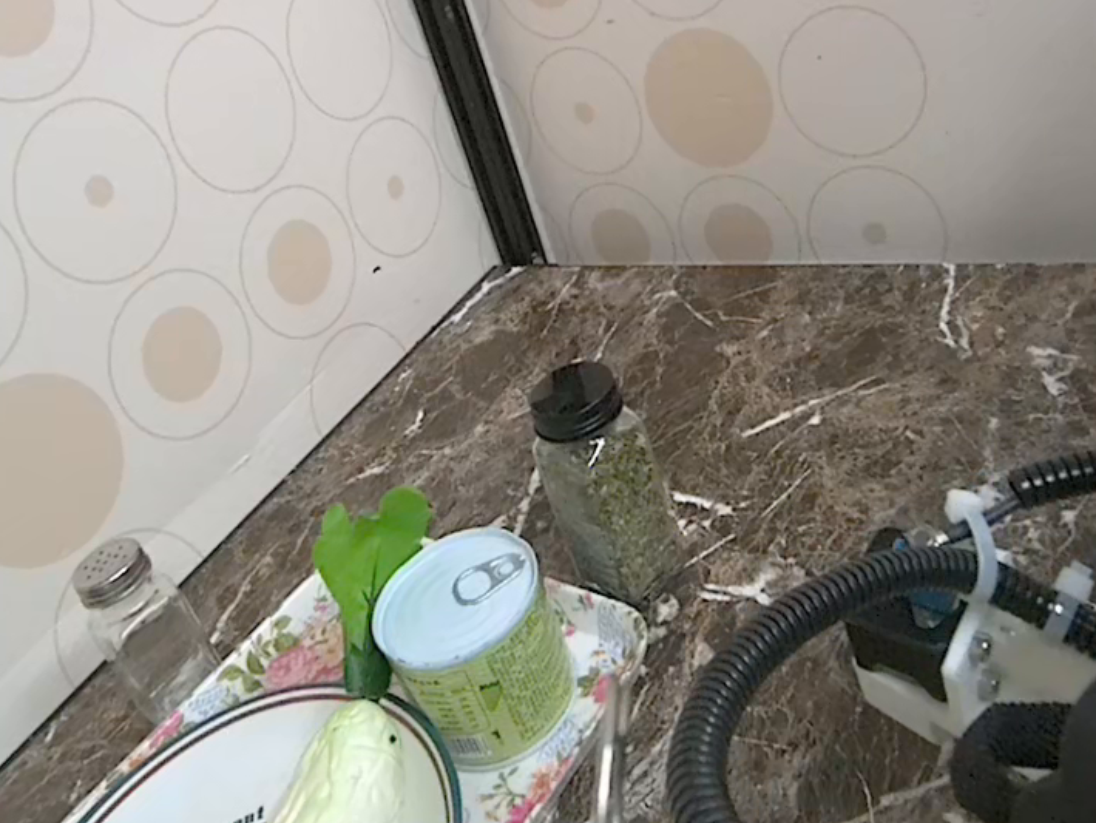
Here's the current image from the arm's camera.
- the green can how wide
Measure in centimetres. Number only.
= 6.7
